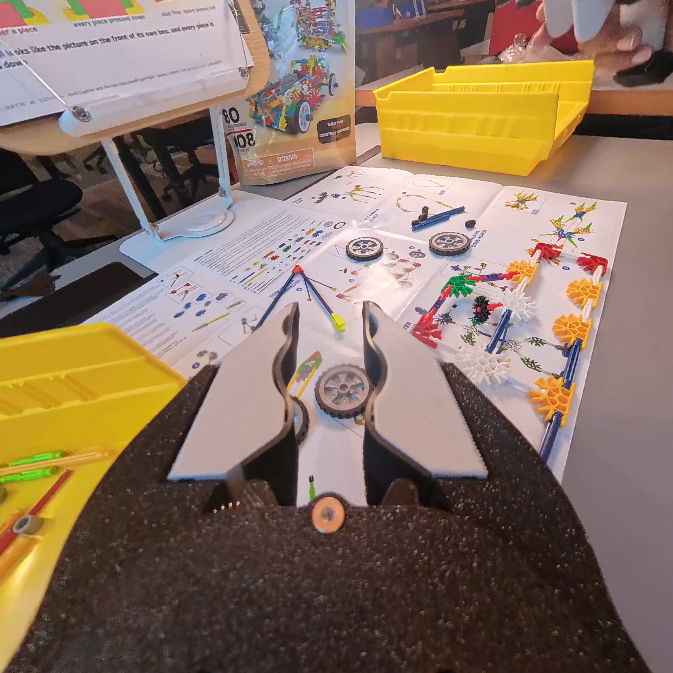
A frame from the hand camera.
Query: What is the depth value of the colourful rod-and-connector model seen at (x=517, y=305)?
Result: approximately 247 millimetres
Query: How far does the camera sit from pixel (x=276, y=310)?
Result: approximately 291 millimetres
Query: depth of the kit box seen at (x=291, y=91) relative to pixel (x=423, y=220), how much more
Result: approximately 70 millimetres
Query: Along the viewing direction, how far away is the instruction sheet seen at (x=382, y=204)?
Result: approximately 420 millimetres
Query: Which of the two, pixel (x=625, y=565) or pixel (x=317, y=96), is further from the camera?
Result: pixel (x=317, y=96)
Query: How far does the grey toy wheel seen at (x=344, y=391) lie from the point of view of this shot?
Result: approximately 213 millimetres
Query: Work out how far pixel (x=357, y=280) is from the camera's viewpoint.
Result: approximately 312 millimetres
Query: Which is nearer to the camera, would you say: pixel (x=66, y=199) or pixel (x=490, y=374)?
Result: pixel (x=490, y=374)
